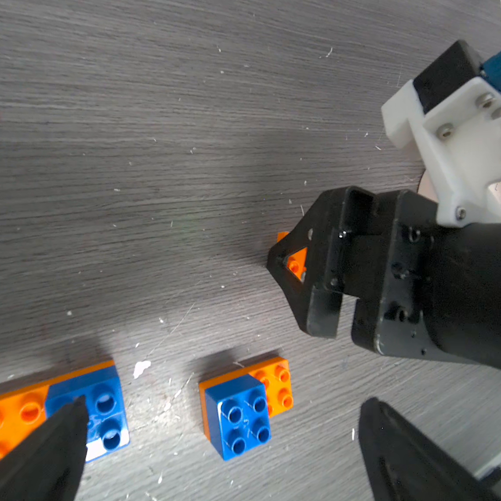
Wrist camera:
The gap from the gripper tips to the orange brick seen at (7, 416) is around 11 cm.
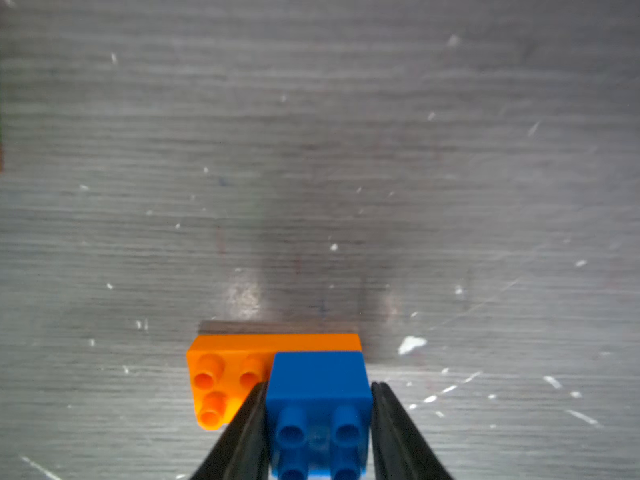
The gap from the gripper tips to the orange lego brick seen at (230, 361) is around 4 cm.
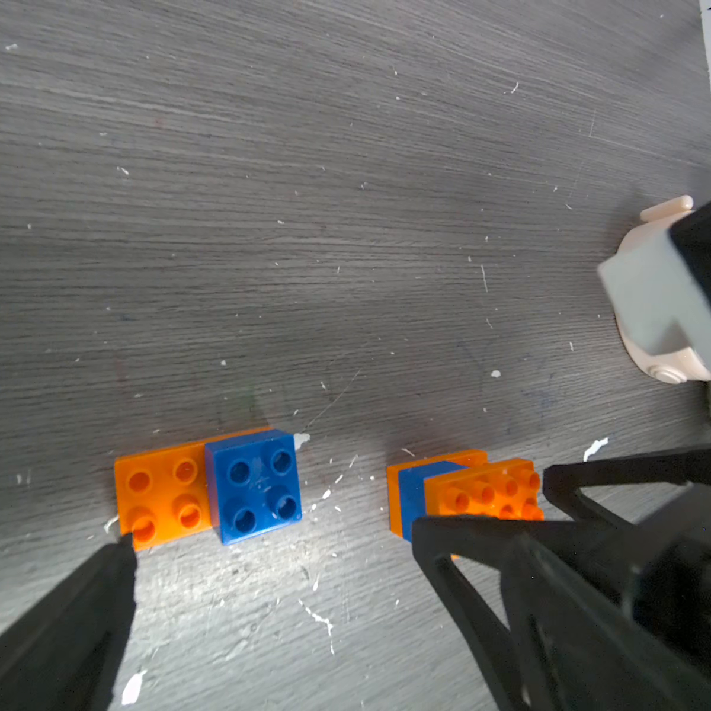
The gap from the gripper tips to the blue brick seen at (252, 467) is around 5 cm.
